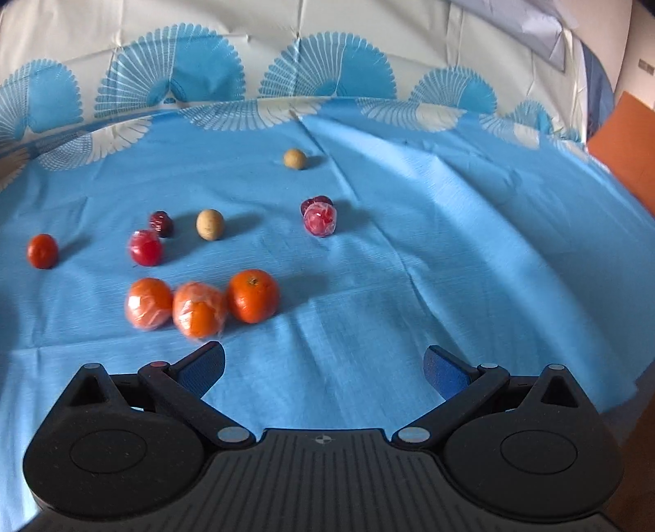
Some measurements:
The point at (457,81) is at a depth of fifty-four centimetres.
The front-to-back separation from the point at (154,261) back to the point at (215,56) is seventeen centimetres.
In the real scene, the point at (154,261) and the point at (106,360) are separated by nine centimetres, point to point.
The point at (106,360) appears at a camera distance of seventeen centimetres.
Going straight from the point at (526,101) to the point at (93,346) covers ninety-nine centimetres.
As the crow flies, the point at (215,56) to the point at (457,81) is fifty centimetres.
Subtracting the depth of the point at (93,346) from that of the point at (526,101) gives forty-three centimetres.
